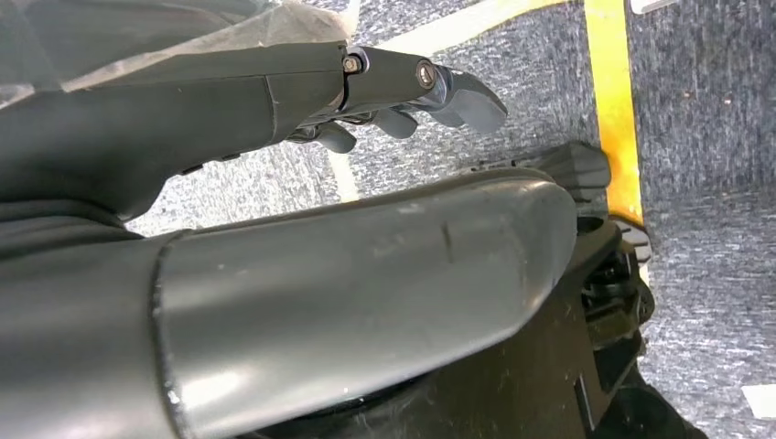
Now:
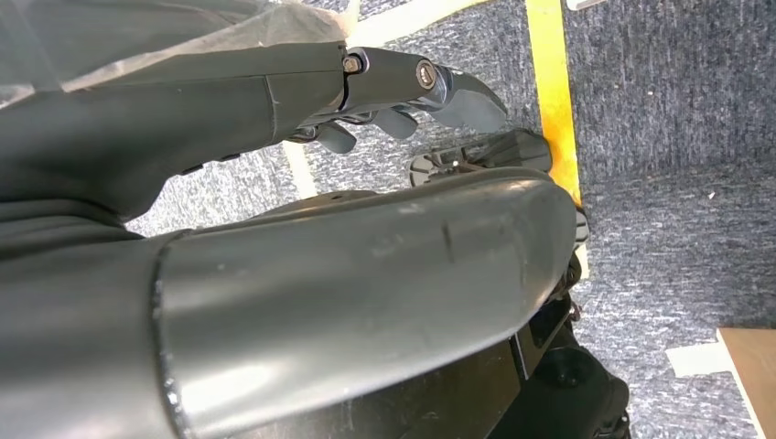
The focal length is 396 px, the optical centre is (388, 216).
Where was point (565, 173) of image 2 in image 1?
[625, 188]
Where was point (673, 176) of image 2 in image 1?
[754, 194]
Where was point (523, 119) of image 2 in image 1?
[580, 131]
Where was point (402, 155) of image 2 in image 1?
[448, 167]
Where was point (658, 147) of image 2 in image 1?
[736, 161]
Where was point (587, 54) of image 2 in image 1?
[654, 60]
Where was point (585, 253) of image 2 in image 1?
[646, 275]
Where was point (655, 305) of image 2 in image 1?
[729, 336]
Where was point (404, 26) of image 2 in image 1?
[452, 37]
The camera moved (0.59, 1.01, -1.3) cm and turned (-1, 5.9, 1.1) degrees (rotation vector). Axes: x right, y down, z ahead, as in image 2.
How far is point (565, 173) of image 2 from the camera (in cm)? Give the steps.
Match in image 1: (625, 188)
Lens distortion: small
Corrected for the turn = (625, 188) rotated by (1, -5.9, -1.1) degrees = (572, 179)
Disparity in x = 572 - 565 = 7 px, too small to triangulate
Estimated depth: about 58.8 cm
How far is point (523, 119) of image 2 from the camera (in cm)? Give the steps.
Match in image 1: (580, 131)
Lens distortion: small
Corrected for the turn = (580, 131) rotated by (1, -5.9, -1.1) degrees = (531, 124)
Disparity in x = 531 - 523 = 8 px, too small to triangulate
Estimated depth: about 58.0 cm
